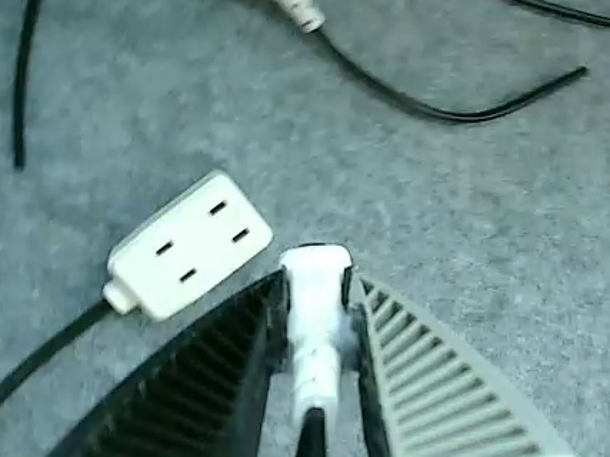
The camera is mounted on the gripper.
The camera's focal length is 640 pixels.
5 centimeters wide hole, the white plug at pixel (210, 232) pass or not Yes
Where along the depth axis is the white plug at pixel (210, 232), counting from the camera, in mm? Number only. 216
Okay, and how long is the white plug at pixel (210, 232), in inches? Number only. 2.2
